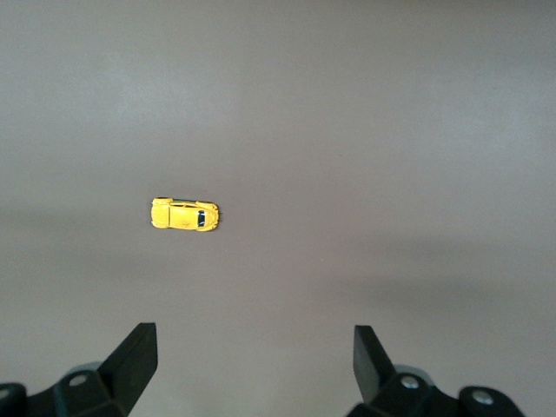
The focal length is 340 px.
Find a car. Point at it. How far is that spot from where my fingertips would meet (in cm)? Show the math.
Where the fingertips would meet: pixel (258, 332), depth ≈ 16.4 cm
Car: pixel (184, 215), depth ≈ 51.2 cm
Ahead = object depth − fingertip depth = 51.2 − 16.4 = 34.8 cm
Right of the fingertips ≈ -13.5 cm
Down from the fingertips ≈ -5.2 cm
Straight-line distance = √(ahead² + right² + down²) = √(34.8² + (-13.5)² + (-5.2)²) = 37.7 cm
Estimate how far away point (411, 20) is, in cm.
48.6
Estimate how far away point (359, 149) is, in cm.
51.7
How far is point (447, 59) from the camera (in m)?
0.492
